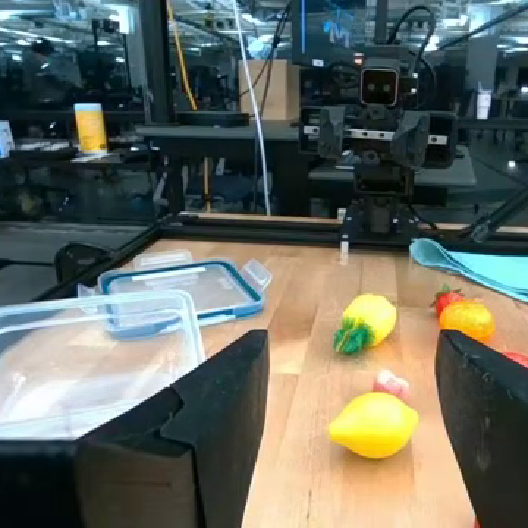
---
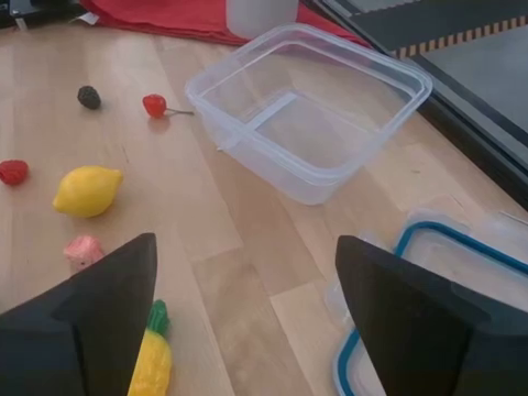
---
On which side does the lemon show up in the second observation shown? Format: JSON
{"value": "left"}
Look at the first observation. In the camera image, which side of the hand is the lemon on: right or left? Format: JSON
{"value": "right"}
